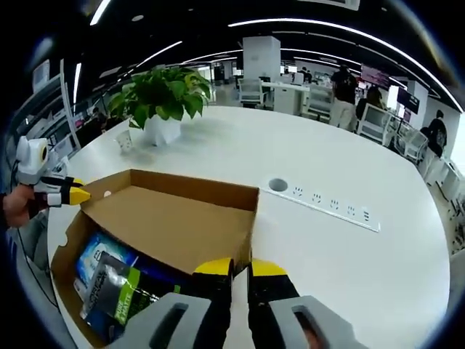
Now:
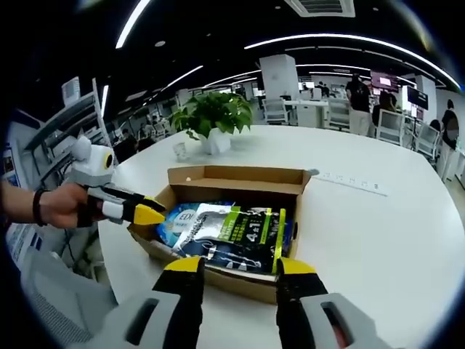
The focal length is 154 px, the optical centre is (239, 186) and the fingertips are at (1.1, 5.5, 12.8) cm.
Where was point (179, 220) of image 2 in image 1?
[93, 259]
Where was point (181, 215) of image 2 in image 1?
[95, 251]
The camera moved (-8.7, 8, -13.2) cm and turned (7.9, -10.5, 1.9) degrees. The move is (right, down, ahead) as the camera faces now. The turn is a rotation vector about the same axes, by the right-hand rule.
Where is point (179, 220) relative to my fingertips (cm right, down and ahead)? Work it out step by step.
Same point in image 1: (93, 259)
Lens distortion: too large to triangulate
Depth by eye ~ 30.6 cm
Right of the camera ~ -12.9 cm
Down from the camera ~ 7.4 cm
Offset = (right, down, depth) - fingertips = (-12.9, 7.4, 30.6) - (1.1, 5.5, 12.8) = (-14.0, 1.9, 17.8) cm
If I closed now, would that point be between the fingertips? no
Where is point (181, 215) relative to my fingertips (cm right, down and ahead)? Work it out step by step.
Same point in image 1: (95, 251)
Lens distortion: too large to triangulate
Depth by eye ~ 32.1 cm
Right of the camera ~ -12.9 cm
Down from the camera ~ 6.5 cm
Offset = (right, down, depth) - fingertips = (-12.9, 6.5, 32.1) - (1.1, 5.5, 12.8) = (-14.0, 1.0, 19.3) cm
If I closed now, would that point be between the fingertips? no
